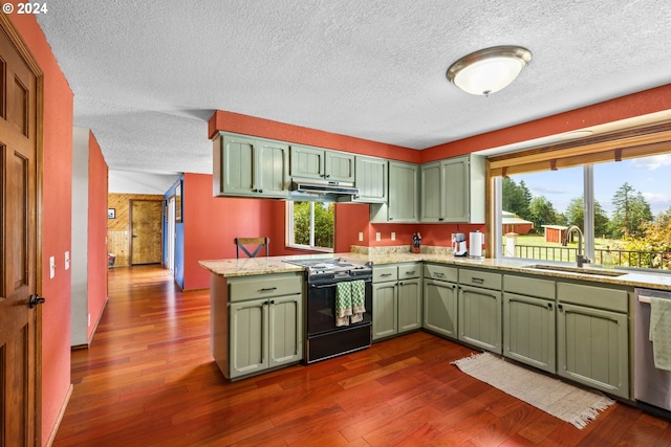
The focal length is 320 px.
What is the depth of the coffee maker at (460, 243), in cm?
389.1
